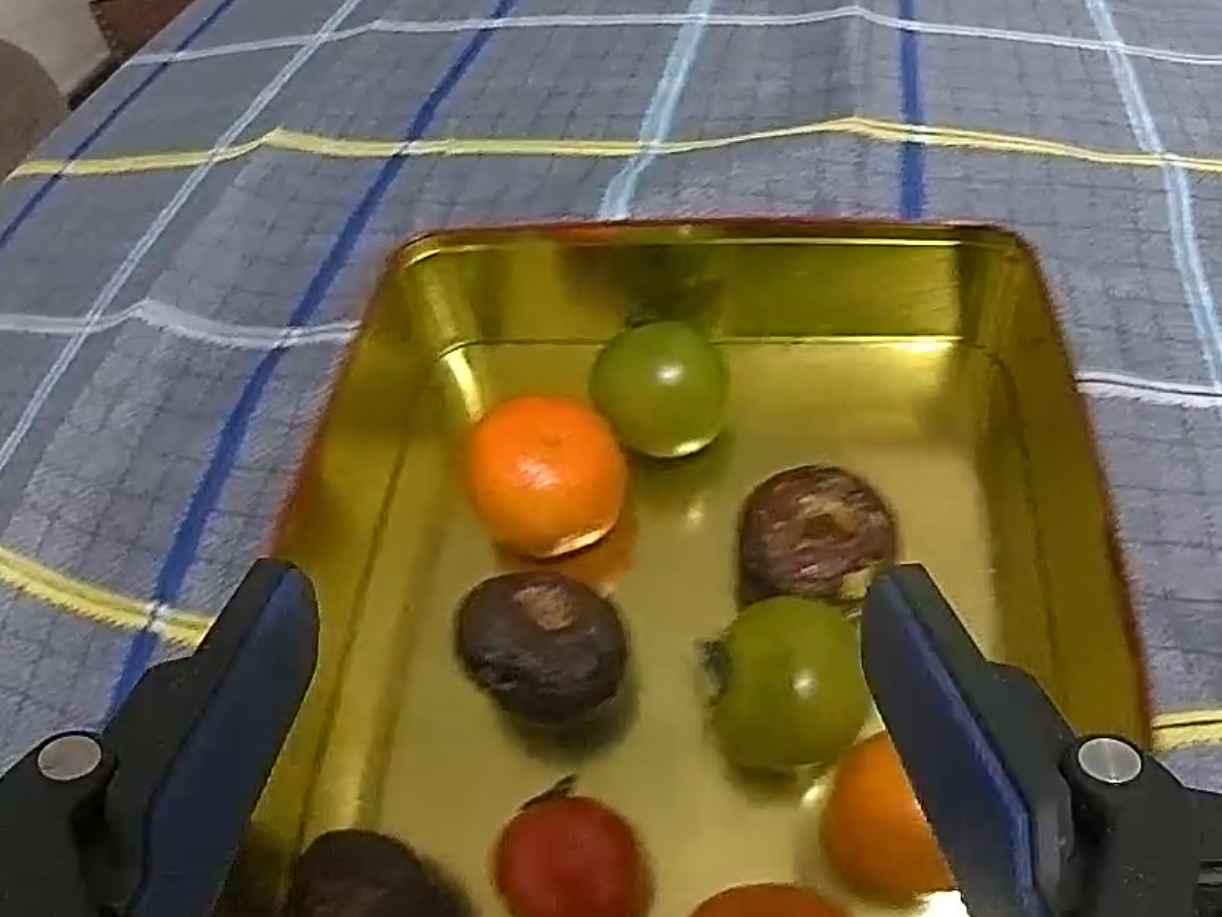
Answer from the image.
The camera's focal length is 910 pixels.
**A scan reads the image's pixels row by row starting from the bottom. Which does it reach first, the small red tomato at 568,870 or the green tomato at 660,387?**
The small red tomato.

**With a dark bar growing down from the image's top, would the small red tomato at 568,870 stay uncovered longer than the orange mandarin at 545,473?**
Yes.

